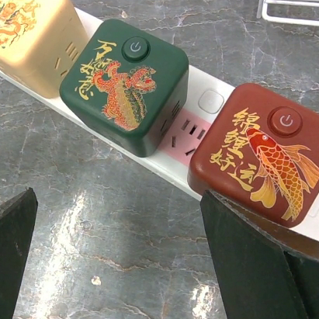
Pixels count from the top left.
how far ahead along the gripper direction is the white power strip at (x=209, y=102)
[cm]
7.1 cm in the pointing direction.
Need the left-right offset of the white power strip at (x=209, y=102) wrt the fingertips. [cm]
5.8 cm to the right or so.
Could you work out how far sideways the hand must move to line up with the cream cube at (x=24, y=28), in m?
0.047 m to the left to line up with the cream cube at (x=24, y=28).
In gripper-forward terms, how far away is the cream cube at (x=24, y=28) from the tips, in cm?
I'd say 6.5 cm.
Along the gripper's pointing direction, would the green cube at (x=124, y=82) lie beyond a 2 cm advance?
Yes
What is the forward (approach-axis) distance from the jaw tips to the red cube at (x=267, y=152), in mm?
6 mm along the approach axis.
